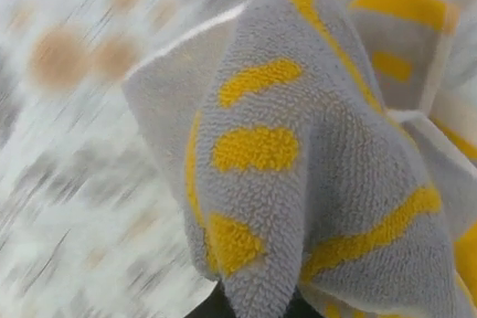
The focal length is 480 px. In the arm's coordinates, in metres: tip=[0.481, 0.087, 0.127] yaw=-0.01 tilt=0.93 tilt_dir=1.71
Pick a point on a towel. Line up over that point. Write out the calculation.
Towel: at (340, 200)
Spot straight below the gripper: (304, 249)
Error right in the image: about 0.026 m
Error up in the image: about 0.020 m
Image right, in the arm's axes = (cos(yaw), sin(yaw)) = (cos(-0.01), sin(-0.01)) = (1.000, -0.010)
Image up, in the arm's axes = (-sin(yaw), cos(yaw)) = (0.010, 1.000)
Move = error right * image right + error up * image up = 0.026 * (1.000, -0.010) + 0.020 * (0.010, 1.000) = (0.026, 0.020) m
New position = tip + move = (0.481, 0.087) + (0.026, 0.020) = (0.507, 0.107) m
Distance to move = sqrt(0.026^2 + 0.020^2) = 0.033 m
Lined up before moving (within 0.02 m)? 0.033 >= 0.02, so no
